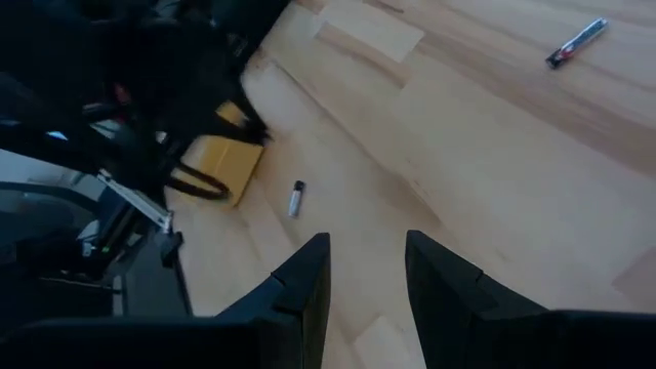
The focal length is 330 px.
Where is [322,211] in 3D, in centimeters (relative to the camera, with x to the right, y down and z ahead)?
(-0.9, 2.8, 37.2)

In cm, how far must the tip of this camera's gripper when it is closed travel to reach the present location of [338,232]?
24.1

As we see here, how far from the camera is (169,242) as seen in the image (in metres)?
0.558

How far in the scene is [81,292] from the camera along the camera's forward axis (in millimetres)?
2249

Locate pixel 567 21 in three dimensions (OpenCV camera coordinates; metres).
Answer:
(0.193, -0.135, 0.267)

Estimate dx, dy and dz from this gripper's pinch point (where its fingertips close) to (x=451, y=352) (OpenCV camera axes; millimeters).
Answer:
(15, 16, -40)

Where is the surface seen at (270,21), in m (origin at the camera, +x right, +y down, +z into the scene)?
(-0.104, -0.287, 0.573)

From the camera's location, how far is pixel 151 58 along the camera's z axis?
0.670ft

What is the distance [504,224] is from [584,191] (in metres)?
0.056

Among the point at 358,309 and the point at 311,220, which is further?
the point at 311,220

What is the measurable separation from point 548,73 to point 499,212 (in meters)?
0.120

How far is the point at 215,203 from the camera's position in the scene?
1.656 ft

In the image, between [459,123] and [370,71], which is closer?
[459,123]

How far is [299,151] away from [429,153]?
0.584 feet

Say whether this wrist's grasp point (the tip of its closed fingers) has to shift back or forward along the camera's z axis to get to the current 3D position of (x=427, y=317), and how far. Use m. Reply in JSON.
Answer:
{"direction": "back", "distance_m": 0.027}

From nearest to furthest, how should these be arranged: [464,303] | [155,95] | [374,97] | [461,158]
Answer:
[464,303]
[155,95]
[461,158]
[374,97]

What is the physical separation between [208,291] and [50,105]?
353mm

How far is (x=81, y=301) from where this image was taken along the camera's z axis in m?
2.216

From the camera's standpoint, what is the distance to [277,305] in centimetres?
6.1

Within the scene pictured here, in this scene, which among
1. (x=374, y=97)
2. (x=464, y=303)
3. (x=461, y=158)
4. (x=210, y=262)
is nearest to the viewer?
(x=464, y=303)

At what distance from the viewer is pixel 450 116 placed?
308mm

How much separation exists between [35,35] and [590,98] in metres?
0.331

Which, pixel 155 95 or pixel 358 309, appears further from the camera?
pixel 358 309

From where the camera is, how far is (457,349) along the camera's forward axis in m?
0.066

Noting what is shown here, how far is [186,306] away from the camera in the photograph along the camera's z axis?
48.0 centimetres

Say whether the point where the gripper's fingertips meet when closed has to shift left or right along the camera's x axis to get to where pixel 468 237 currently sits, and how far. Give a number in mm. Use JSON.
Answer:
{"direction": "right", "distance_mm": 100}

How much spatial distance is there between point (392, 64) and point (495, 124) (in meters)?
0.146
